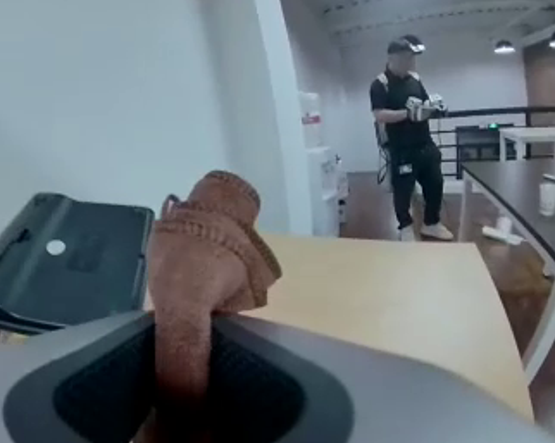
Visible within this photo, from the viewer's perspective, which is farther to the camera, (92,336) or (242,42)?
(242,42)

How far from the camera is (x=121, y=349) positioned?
6.9 centimetres

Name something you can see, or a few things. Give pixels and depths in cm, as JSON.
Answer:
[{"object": "brown cloth", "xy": [202, 240], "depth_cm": 9.9}]

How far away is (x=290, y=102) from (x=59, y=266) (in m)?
1.59

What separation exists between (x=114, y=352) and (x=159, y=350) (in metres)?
0.02

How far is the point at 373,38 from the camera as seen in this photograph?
171.47 inches

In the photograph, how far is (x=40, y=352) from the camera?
0.05 meters

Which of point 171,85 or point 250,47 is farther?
point 250,47

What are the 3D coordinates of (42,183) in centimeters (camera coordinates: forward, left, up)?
(47.6, 59.2, 7.9)

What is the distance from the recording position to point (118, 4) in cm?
59.6

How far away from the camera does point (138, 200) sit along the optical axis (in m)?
0.80

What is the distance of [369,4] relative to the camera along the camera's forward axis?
3.58 metres

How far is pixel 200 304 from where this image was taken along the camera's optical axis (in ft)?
0.31

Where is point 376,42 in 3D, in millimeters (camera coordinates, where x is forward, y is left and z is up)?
(4359, -2098, 3238)

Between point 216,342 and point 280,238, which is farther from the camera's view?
point 280,238

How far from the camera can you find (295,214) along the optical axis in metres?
1.60

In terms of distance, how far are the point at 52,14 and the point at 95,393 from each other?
90.8cm

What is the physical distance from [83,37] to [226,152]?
893 mm
